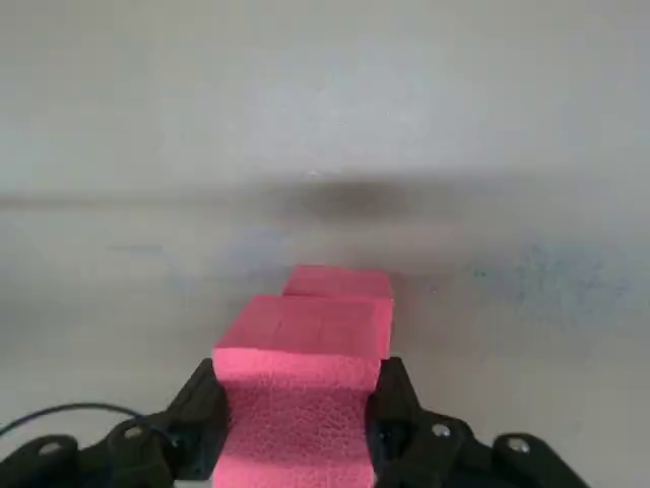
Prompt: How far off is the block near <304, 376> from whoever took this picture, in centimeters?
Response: 11.9 centimeters

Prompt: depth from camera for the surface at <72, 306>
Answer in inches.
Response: 11.4 inches

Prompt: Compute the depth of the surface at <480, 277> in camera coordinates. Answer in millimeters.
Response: 266 millimeters

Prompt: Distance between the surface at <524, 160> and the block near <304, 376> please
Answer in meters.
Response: 0.208 meters

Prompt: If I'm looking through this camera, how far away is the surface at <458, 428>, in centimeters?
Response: 9.8 centimeters

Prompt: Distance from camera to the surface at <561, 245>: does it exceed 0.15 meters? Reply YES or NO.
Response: YES

